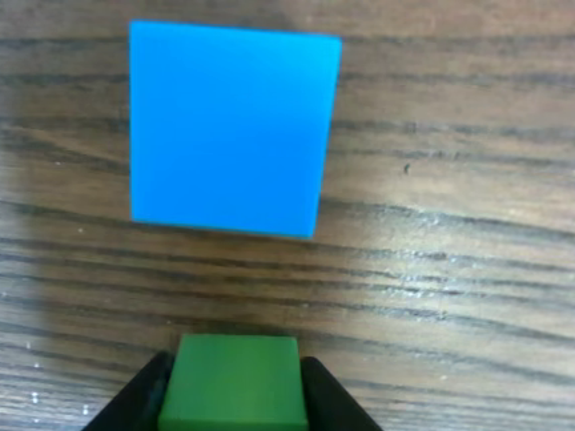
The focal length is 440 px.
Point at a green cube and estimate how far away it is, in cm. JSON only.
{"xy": [234, 386], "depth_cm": 8.0}
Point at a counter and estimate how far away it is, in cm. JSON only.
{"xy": [502, 266], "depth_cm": 8.9}
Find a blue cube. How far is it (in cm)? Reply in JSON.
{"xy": [234, 127], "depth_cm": 5.5}
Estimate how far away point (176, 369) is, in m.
0.08
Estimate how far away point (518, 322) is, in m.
0.09
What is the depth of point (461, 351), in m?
0.10
